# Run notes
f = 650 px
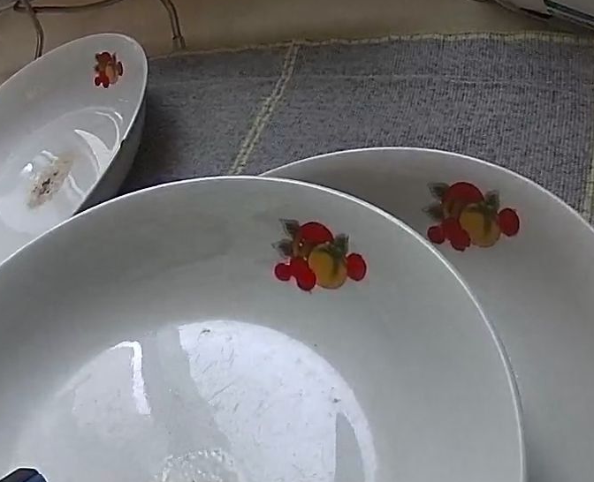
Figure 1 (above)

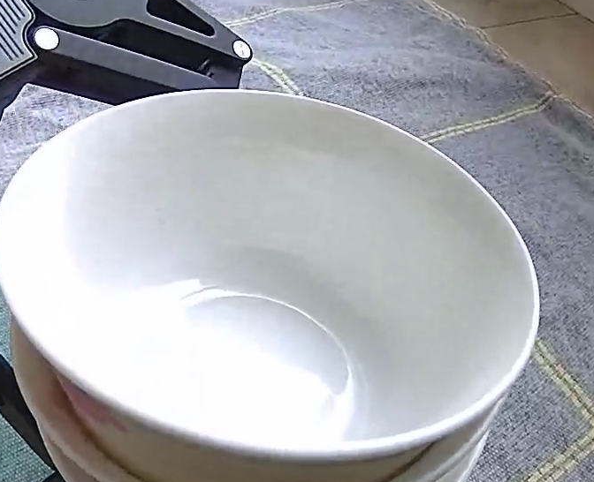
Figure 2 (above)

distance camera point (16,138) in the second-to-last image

14.4 inches

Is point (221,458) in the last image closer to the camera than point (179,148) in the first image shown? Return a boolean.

true

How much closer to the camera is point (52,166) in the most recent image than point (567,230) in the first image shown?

1.3 inches

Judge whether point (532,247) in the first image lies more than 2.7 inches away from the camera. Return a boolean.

true

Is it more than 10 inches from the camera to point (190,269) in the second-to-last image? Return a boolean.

false

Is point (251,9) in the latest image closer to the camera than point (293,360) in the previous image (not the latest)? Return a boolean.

false

